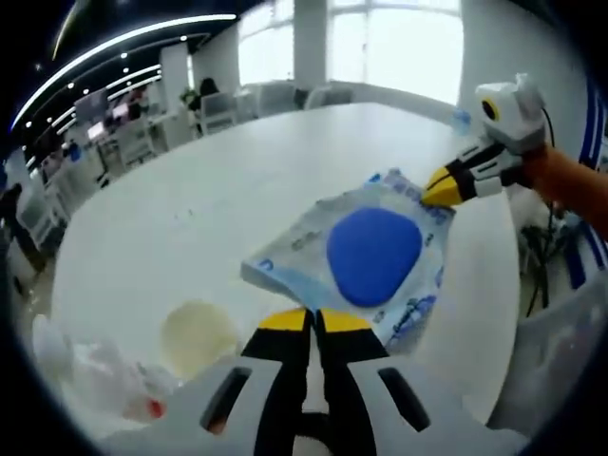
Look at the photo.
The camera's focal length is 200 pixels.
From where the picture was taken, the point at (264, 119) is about 955 millimetres away.
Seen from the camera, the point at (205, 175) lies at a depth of 474 millimetres.
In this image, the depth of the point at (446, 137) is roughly 900 millimetres.
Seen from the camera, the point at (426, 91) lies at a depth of 1627 millimetres.
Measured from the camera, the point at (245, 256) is 279 millimetres away.
